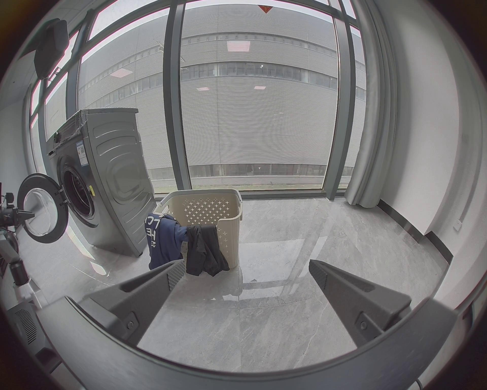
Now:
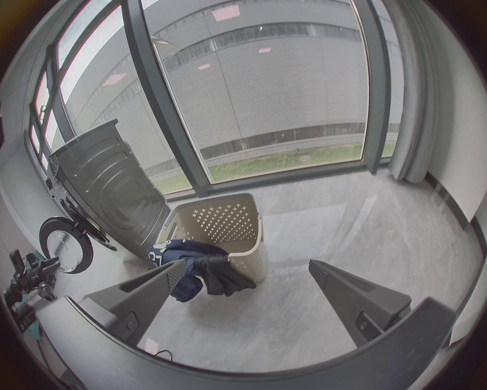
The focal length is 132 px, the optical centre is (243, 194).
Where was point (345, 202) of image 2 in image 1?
[305, 217]
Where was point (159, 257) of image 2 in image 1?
[157, 220]
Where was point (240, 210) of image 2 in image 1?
[223, 204]
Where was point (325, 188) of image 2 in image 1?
[289, 206]
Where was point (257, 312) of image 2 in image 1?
[229, 294]
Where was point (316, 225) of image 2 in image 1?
[280, 230]
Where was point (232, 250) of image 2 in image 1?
hidden
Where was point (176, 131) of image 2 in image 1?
[178, 137]
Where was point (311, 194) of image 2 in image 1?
[277, 210]
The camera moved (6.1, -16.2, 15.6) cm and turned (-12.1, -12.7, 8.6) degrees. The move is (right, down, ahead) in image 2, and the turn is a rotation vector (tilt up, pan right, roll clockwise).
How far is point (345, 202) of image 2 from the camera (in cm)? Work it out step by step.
Same point in image 1: (305, 217)
Lens distortion: too large to triangulate
Depth: about 74.5 cm
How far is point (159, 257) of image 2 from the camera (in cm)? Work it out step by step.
Same point in image 1: (157, 220)
Lens distortion: too large to triangulate
Depth: about 34.9 cm
